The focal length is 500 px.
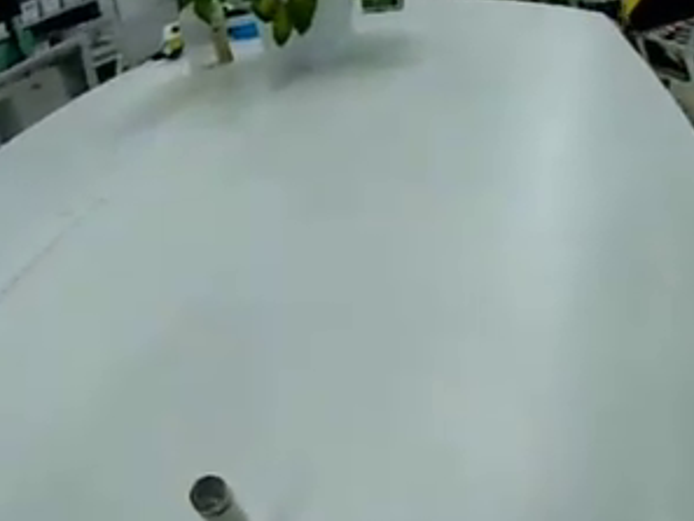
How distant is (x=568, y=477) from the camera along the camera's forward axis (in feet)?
0.535

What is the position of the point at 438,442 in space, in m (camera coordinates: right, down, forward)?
(0.037, 0.072, 0.185)

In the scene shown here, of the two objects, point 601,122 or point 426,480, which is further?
point 601,122

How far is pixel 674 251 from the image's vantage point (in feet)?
0.908

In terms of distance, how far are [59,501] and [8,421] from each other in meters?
0.079

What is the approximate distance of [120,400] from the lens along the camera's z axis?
22.5 centimetres

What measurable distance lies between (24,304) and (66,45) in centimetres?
154.1

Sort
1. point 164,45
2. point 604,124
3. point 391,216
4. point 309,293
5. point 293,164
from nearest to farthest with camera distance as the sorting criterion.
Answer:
1. point 309,293
2. point 391,216
3. point 293,164
4. point 604,124
5. point 164,45

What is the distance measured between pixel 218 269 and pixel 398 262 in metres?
0.111

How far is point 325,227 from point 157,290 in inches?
4.55

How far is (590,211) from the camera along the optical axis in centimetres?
31.8

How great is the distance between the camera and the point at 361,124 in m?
0.482

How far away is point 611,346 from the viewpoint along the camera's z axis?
21.6cm

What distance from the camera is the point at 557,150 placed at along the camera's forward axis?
0.404 m

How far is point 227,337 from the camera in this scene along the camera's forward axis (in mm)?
252

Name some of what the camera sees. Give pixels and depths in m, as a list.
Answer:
- pin (232,519): 0.121 m

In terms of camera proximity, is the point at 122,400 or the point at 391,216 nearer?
the point at 122,400

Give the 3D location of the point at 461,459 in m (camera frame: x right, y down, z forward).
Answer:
(0.045, 0.076, 0.177)
